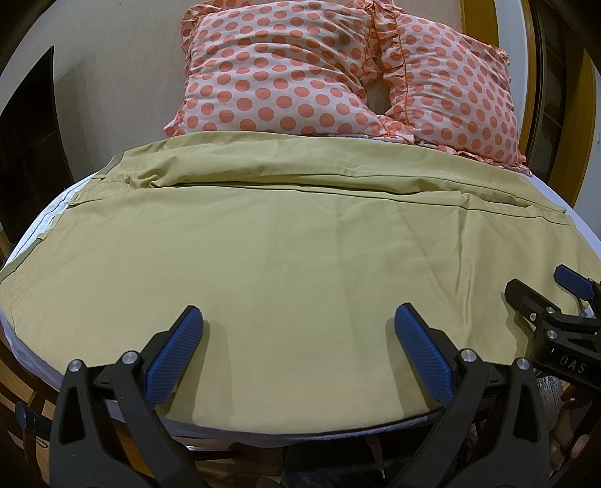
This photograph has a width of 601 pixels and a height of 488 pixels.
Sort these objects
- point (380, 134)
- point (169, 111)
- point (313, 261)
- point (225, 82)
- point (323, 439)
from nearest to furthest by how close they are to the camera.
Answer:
point (323, 439) → point (313, 261) → point (225, 82) → point (380, 134) → point (169, 111)

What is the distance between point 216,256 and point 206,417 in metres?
0.102

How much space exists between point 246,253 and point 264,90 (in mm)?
355

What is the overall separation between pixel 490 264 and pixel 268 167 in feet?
0.722

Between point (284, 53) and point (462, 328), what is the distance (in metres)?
0.520

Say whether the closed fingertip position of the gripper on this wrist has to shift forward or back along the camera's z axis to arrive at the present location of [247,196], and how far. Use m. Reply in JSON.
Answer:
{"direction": "forward", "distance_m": 0.080}

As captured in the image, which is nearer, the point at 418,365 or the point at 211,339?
the point at 418,365

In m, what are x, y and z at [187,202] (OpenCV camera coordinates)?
(-0.110, -0.043, 0.206)

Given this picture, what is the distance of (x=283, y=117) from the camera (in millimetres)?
366

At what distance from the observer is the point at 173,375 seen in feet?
0.229

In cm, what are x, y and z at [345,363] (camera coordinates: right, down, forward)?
(2.1, 5.3, 9.3)

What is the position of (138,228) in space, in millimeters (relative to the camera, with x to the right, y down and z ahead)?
(-150, -17, 176)

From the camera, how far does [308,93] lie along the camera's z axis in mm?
363

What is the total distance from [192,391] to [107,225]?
0.661 feet

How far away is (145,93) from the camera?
17.64 inches

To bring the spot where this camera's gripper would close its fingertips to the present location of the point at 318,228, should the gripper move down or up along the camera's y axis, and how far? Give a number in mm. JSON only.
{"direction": "up", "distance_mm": 47}

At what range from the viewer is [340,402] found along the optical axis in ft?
0.259

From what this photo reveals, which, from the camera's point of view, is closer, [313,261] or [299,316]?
[299,316]

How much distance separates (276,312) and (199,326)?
0.041 m

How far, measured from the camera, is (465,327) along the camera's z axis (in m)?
0.099

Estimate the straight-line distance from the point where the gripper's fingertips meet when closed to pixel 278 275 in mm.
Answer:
22

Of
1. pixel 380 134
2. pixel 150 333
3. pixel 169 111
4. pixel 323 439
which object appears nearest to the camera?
pixel 323 439

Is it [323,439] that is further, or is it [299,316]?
[299,316]

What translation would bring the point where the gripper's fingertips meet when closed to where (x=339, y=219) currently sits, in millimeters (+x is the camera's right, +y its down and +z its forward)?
(32, -56, 48)

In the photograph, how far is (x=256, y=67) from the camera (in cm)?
34.8

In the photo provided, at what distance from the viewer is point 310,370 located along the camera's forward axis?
9.1 cm

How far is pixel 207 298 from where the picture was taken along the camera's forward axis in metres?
0.122
